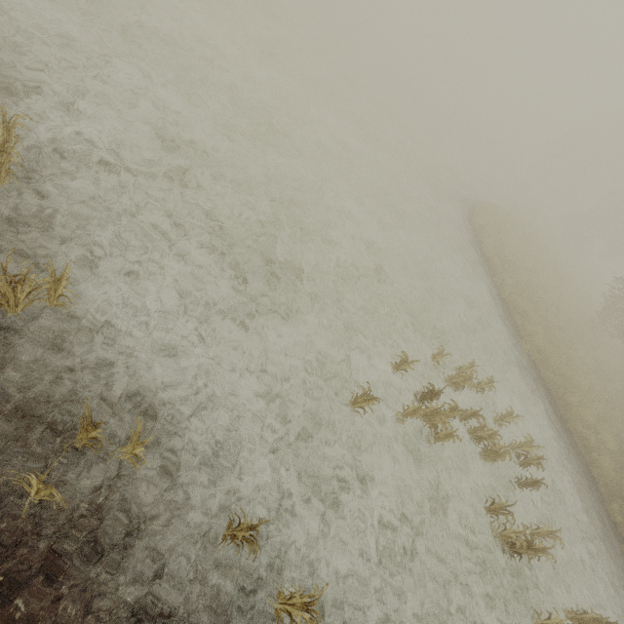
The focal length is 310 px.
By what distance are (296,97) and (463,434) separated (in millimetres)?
12415

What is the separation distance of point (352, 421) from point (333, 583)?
2.17 meters

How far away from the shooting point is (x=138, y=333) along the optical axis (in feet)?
12.6

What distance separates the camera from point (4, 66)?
14.8 ft

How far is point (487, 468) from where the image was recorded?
7086 millimetres

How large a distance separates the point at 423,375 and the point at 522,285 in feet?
32.8

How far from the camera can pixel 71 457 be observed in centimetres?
288

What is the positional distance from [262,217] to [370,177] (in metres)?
6.95

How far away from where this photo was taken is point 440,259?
11844 mm

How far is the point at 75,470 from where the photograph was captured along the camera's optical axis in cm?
285

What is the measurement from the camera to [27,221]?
3662 mm

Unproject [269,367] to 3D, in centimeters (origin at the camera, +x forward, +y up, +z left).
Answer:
(486, -86, 66)

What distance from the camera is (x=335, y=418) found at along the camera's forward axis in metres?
5.18

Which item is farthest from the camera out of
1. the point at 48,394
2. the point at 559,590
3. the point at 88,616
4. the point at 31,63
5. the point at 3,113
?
the point at 559,590

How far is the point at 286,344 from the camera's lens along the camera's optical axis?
5316mm

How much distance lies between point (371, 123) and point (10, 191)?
644 inches

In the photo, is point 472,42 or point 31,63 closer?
point 31,63

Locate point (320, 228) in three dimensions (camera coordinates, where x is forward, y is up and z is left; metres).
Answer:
(8.00, 2.14, -0.21)

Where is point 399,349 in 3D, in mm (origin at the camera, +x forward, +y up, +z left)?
(7406, -891, -2071)

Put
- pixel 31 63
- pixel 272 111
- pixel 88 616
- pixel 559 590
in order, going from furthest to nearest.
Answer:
pixel 272 111, pixel 559 590, pixel 31 63, pixel 88 616
